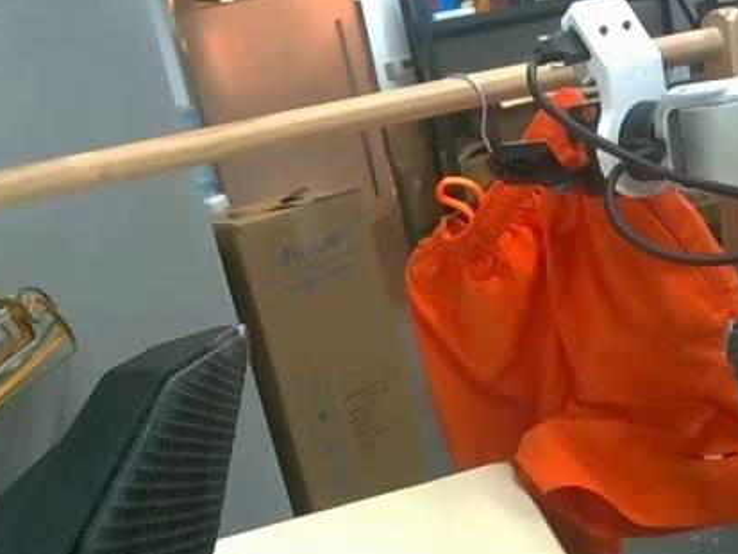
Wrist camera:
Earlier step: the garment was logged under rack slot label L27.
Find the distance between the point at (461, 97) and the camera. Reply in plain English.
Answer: 20.9 inches or so.
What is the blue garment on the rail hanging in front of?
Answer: The garment is orange, not blue.
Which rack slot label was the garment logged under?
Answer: It was logged under rack slot label L27.
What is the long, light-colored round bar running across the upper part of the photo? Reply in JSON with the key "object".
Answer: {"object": "wooden rail"}
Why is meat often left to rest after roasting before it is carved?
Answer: Resting helps the meat hold on to more of its juices when it is cut.
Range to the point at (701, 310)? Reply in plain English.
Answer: 19.5 inches, roughly.
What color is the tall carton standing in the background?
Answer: The tall carton is brown.
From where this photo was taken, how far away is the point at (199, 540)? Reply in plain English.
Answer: That's 3.3 inches.
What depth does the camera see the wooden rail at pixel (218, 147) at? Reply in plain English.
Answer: I'd say 21.7 inches.
